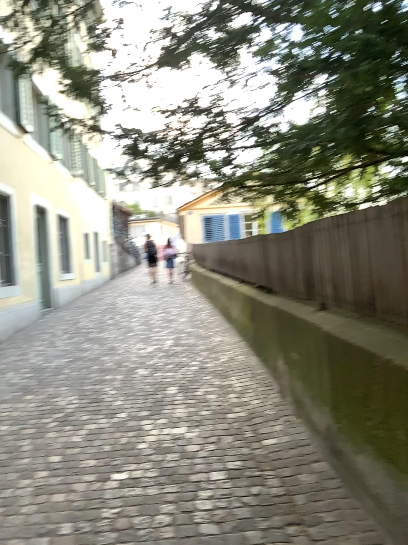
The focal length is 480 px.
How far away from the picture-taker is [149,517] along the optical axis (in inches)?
97.5

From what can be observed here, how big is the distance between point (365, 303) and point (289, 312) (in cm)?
116

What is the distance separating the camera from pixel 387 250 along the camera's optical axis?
7.61 ft

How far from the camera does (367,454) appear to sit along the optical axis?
2404 mm

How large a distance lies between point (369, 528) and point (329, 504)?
265 mm

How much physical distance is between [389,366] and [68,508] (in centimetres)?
182

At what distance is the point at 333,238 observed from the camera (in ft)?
10.0

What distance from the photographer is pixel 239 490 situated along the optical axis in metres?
2.71

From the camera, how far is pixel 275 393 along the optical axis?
4.24 metres

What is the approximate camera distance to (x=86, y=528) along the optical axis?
2.41m

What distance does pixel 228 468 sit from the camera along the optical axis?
2.97 metres

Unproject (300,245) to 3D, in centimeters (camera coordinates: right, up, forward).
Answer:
(77, 22, 385)

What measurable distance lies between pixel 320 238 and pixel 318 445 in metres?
1.38

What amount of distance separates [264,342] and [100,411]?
185cm

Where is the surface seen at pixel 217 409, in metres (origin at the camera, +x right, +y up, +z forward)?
(0.11, -1.13, 3.96)

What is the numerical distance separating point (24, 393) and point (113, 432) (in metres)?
1.36

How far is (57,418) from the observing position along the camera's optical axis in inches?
151

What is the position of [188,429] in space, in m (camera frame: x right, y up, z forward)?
(-0.12, -1.17, 3.57)
